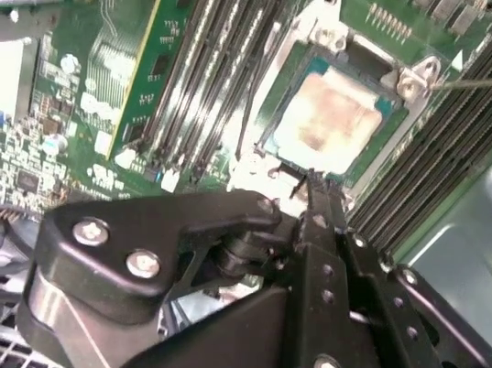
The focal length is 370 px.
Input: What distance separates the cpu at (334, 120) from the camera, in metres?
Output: It's 0.177m away.
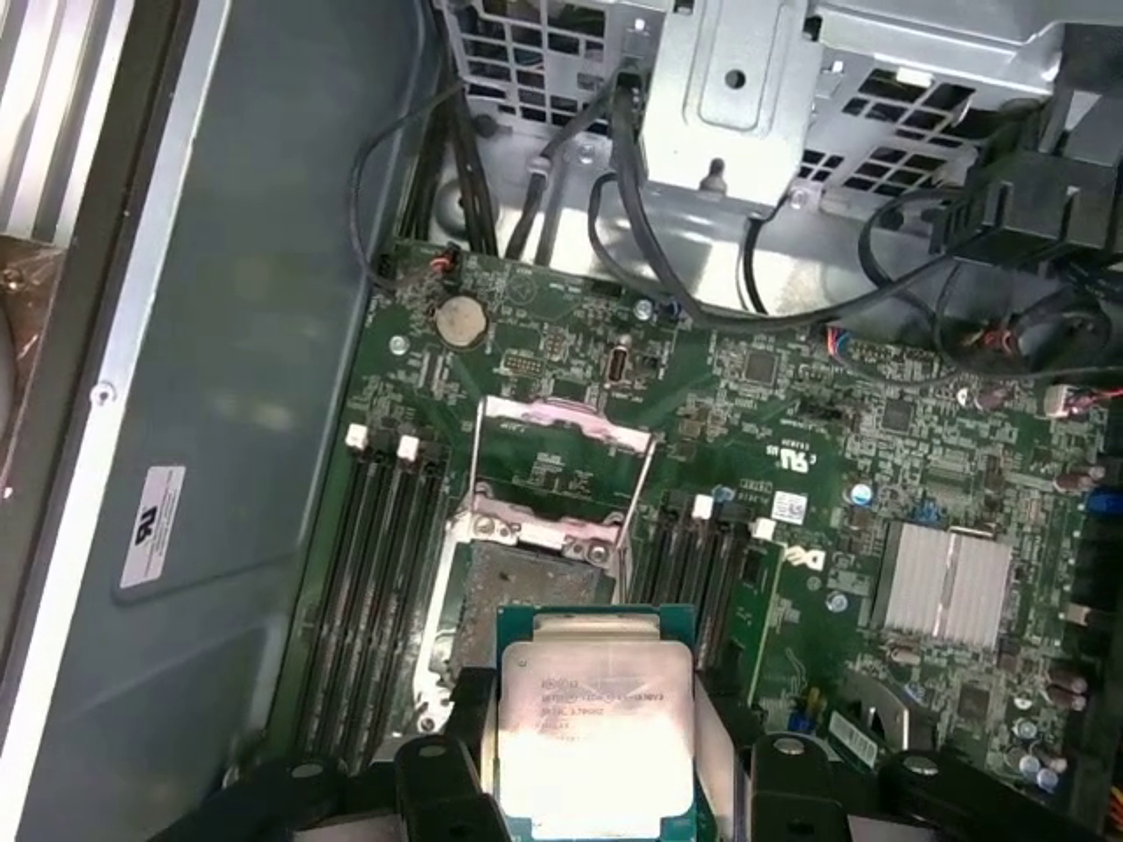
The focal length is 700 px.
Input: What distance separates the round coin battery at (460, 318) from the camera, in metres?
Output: It's 0.280m away.
